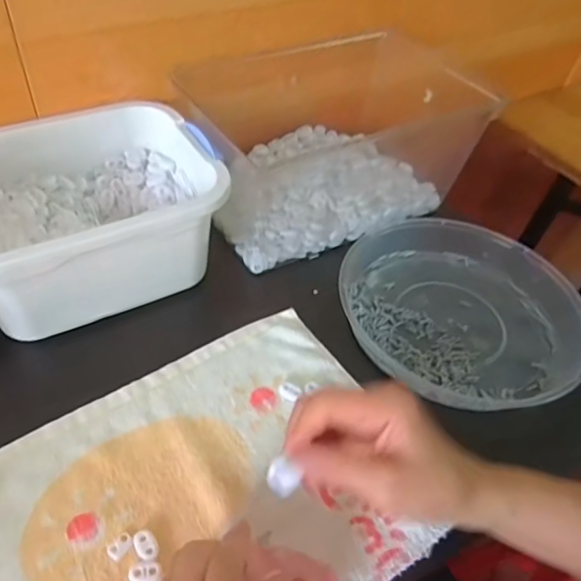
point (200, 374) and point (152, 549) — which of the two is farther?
point (200, 374)

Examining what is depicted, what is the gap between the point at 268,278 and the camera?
55.5cm

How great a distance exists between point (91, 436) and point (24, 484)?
6.0 centimetres

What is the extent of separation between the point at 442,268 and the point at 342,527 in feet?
1.086

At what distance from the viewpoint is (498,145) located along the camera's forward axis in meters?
1.181

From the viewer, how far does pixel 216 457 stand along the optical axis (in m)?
0.391

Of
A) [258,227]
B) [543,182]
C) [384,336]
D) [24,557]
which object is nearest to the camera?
[24,557]

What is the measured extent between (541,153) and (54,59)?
0.737m

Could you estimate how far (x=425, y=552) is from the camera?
14.47 inches

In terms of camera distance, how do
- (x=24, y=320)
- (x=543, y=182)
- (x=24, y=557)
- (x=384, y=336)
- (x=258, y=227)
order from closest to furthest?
(x=24, y=557) < (x=24, y=320) < (x=384, y=336) < (x=258, y=227) < (x=543, y=182)

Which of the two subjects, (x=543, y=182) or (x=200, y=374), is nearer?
(x=200, y=374)

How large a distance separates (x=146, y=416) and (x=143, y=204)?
0.748 feet

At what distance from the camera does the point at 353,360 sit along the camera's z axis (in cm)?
49.2

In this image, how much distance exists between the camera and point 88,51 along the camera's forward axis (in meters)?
0.482

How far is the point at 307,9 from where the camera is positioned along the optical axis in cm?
60.2

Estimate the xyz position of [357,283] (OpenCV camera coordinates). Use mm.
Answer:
(69, -6, 548)

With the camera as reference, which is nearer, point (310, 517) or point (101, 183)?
point (310, 517)

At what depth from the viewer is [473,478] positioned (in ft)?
0.990

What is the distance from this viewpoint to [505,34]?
0.982m

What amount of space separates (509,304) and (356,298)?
17.1 cm

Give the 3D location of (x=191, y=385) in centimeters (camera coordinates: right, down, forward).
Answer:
(-8.9, 8.6, 43.7)

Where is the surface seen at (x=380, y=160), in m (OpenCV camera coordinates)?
(0.114, -0.168, 0.687)

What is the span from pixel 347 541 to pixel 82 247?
31.0 centimetres
